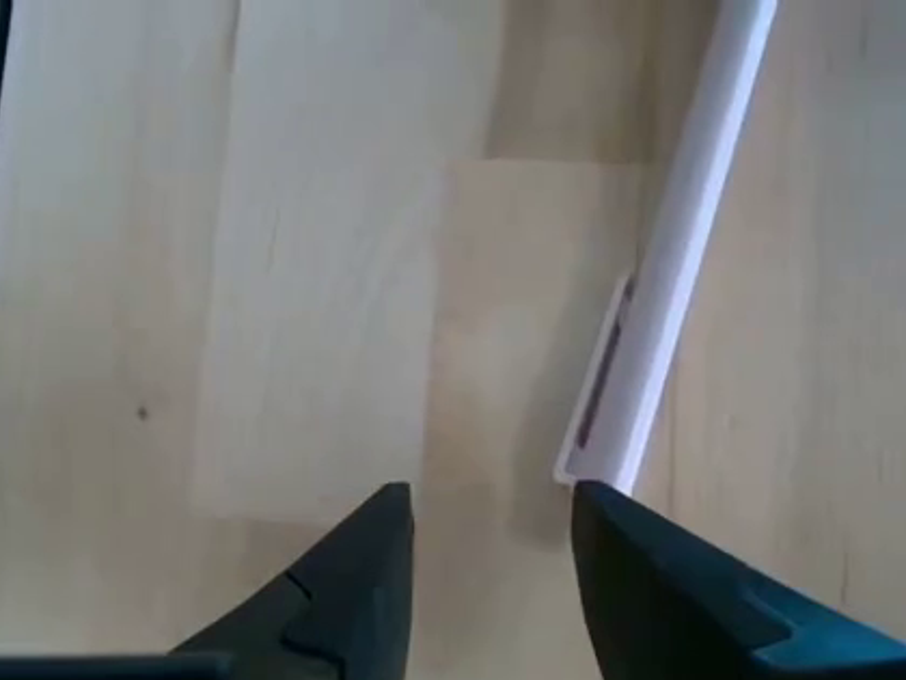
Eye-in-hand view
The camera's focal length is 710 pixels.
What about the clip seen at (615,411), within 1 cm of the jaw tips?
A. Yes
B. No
B

